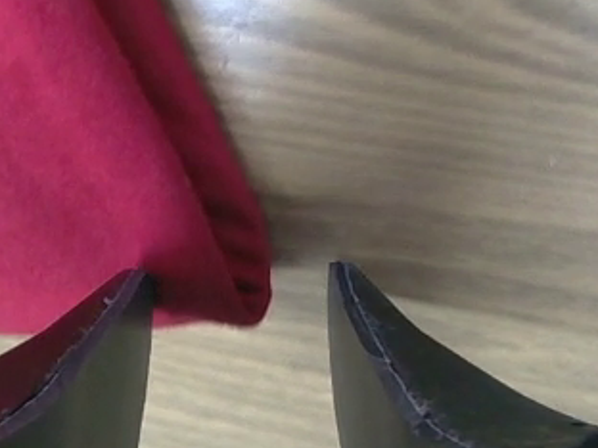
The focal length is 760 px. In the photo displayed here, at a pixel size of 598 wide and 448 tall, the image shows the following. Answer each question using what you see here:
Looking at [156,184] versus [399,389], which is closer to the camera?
[399,389]

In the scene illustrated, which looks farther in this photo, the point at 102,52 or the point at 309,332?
the point at 309,332

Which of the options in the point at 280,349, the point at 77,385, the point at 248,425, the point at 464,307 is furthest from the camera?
the point at 248,425

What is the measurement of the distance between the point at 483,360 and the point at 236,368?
0.200ft

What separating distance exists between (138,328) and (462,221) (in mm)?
62

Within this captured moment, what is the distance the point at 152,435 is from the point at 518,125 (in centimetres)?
14.6

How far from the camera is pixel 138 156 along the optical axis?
143 millimetres

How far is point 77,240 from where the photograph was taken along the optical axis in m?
0.161

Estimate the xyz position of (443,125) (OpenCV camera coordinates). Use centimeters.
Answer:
(2.5, -1.7, 13.1)

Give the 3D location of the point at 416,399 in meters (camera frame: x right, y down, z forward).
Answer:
(0.013, 0.019, 0.084)

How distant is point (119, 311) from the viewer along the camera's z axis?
0.118m

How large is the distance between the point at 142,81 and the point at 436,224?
6.1 centimetres

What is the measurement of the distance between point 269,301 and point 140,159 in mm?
43

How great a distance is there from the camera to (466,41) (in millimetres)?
120

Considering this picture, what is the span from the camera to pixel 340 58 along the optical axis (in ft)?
0.421

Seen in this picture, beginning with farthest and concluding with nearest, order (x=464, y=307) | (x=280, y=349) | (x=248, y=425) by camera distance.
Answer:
(x=248, y=425) > (x=280, y=349) > (x=464, y=307)

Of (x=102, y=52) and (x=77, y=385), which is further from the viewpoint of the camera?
(x=102, y=52)

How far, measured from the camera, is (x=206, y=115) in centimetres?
13.8

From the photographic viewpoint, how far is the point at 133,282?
13.4 cm

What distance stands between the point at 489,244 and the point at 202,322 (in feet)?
0.210

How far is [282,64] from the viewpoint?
0.132 m

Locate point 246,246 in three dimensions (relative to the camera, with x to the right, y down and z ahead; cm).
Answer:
(-1.1, 0.4, 15.5)

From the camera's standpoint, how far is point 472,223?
0.142 meters
